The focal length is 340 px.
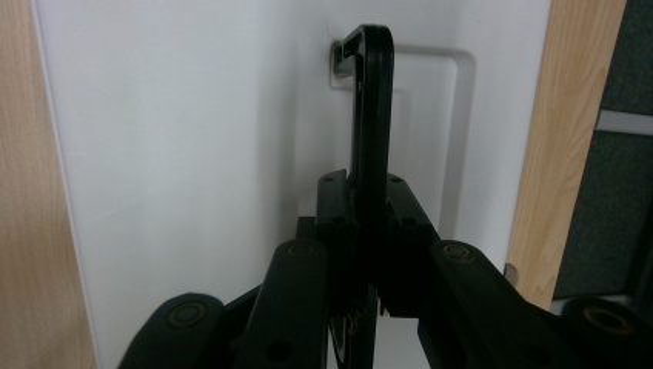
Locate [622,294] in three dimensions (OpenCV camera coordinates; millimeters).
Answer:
(1329, 495, 1488)

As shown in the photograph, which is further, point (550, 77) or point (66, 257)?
point (550, 77)

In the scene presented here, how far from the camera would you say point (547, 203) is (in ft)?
1.198

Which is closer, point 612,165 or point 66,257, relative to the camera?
point 66,257

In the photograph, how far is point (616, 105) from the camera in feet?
3.884

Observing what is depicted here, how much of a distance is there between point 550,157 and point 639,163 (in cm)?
135.6

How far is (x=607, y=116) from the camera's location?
3.780 ft

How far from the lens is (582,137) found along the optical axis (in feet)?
1.165

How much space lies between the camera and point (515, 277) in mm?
379

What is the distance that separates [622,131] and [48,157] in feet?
5.228

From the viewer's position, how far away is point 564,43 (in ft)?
1.020

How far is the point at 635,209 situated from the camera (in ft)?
4.441

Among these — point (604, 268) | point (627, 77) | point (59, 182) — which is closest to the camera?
point (59, 182)

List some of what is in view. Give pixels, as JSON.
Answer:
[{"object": "black handle", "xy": [370, 99]}]

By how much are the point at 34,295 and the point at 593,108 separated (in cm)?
52.6

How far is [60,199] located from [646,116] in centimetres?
167.8

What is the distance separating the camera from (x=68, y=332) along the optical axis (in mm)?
252

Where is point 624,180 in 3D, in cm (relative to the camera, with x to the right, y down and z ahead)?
(115.8, -1.3, 128.9)
